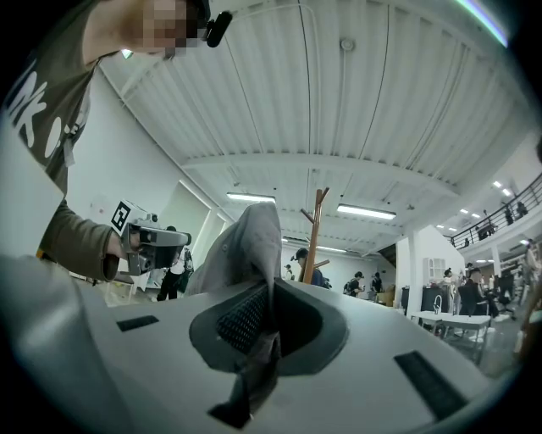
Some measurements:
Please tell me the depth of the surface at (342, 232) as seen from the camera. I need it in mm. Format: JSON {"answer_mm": 3918}
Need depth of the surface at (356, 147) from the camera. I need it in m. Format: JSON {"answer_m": 1.408}
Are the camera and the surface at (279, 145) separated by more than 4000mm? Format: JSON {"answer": false}
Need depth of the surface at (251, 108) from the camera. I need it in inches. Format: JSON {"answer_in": 51.3}
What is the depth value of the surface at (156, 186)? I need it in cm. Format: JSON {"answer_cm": 211.9}
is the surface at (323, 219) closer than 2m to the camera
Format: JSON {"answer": false}
